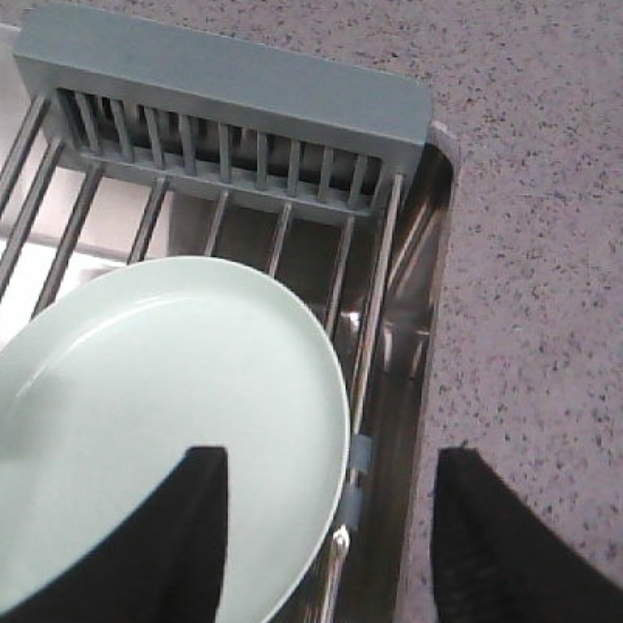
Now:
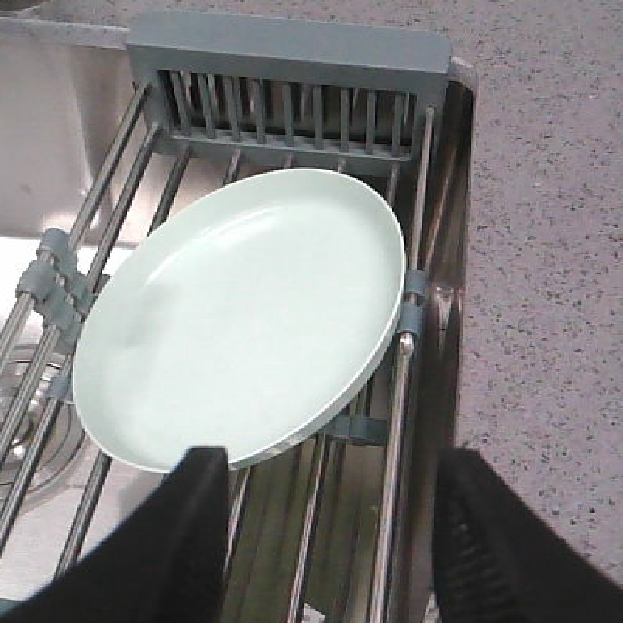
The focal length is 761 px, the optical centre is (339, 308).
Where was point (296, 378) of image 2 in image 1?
hidden
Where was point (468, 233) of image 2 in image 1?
[428, 395]
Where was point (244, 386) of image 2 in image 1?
hidden
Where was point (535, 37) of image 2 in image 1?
[535, 99]
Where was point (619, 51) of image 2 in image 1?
out of view
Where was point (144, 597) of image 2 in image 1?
on the gripper
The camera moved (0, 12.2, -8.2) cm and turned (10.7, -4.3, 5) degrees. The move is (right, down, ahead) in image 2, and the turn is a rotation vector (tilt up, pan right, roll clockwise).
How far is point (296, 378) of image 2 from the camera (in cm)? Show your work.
Same point in image 1: hidden, so can't triangulate
Depth: about 35.3 cm
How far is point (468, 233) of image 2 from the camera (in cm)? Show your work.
Same point in image 1: (428, 395)
Lens distortion: small
Corrected for the turn = (428, 395) rotated by (-10.7, 4.3, -5) degrees = (505, 535)
Parallax in y = 535 - 233 = 302 px
Pixels from centre = 535 - 308 = 227 px
Depth = (focal length * move down - pixels from centre * move ahead) / parallax = (761 * 12.2 - 227 * (-8.2)) / 302 = (9284.2 - (-1861.4)) / 302 = 11145.6 / 302 = 36.9 cm
